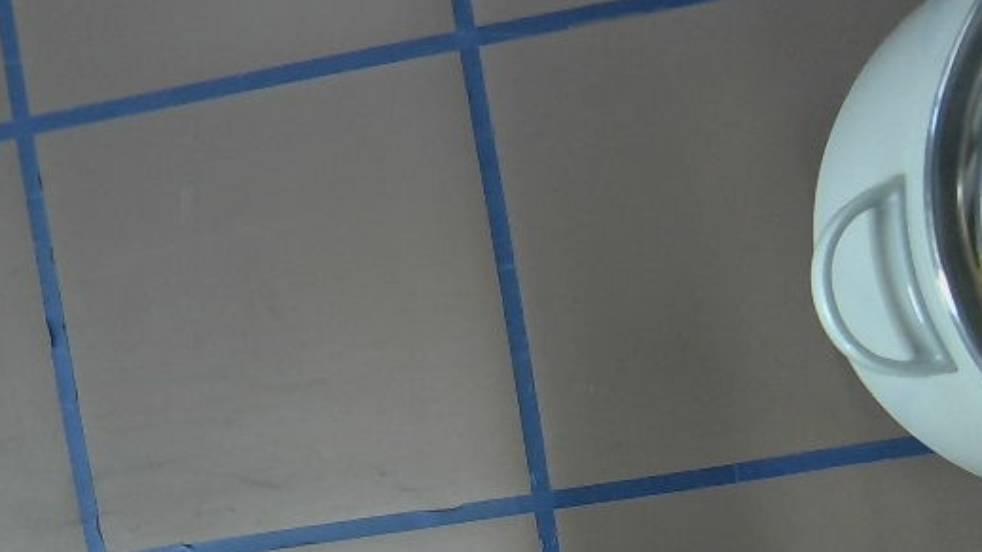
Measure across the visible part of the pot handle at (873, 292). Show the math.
Real span ≈ 6.5 cm
Edge pixels: (848, 201), (896, 375)
Apparent span = √((896 - 848)² + (375 - 201)²) = 180 px
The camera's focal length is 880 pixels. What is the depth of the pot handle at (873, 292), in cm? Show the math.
Depth = focal length · real span / apparent span = 880 · 6.5 / 180 = 31.8 cm
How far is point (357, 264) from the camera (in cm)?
45.1
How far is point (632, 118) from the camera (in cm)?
43.6
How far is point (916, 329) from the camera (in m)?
0.318
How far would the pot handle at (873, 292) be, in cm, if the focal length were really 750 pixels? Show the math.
Depth = focal length · real span / apparent span = 750 · 6.5 / 180 = 27.1 cm
